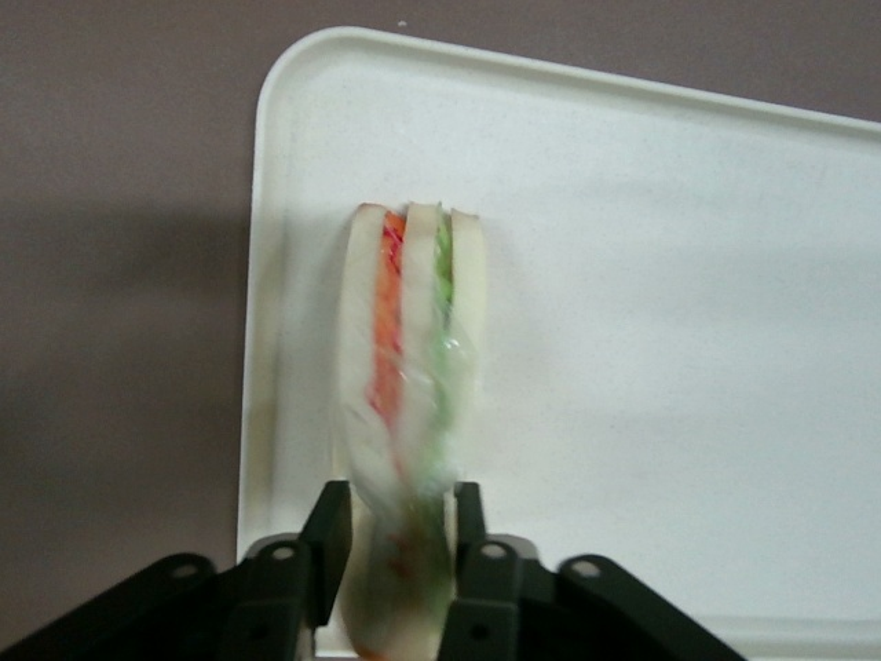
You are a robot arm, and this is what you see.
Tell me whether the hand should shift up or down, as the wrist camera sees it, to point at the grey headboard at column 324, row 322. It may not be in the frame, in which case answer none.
none
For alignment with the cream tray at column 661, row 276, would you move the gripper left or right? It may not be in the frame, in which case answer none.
Right.
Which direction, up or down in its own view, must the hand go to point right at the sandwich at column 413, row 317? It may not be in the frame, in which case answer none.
Up.
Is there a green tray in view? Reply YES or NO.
NO.
